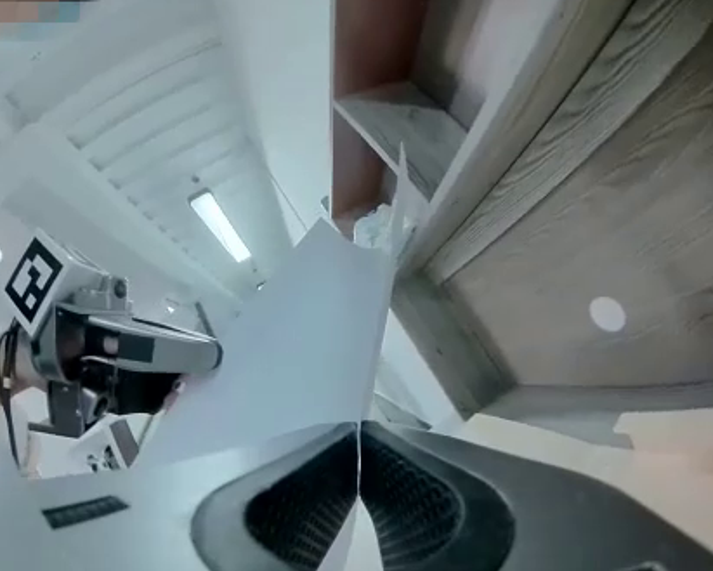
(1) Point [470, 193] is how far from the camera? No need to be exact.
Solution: 28 cm or so.
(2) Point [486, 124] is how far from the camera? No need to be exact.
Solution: 16 cm or so.
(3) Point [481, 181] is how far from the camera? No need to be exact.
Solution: 26 cm or so.
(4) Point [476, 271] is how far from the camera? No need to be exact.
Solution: 45 cm or so.
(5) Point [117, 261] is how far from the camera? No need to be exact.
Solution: 235 cm or so.
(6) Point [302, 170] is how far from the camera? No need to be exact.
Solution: 116 cm or so.
